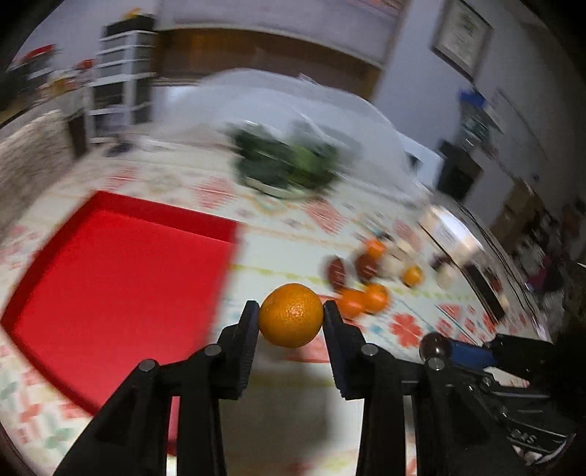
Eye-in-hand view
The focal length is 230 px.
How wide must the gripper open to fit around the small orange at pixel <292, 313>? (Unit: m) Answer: 0.032 metres
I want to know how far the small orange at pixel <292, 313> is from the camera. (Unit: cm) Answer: 10.4 centimetres
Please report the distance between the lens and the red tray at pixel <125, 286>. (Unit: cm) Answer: 18.0 centimetres
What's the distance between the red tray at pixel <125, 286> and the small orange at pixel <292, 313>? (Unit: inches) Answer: 7.3 inches
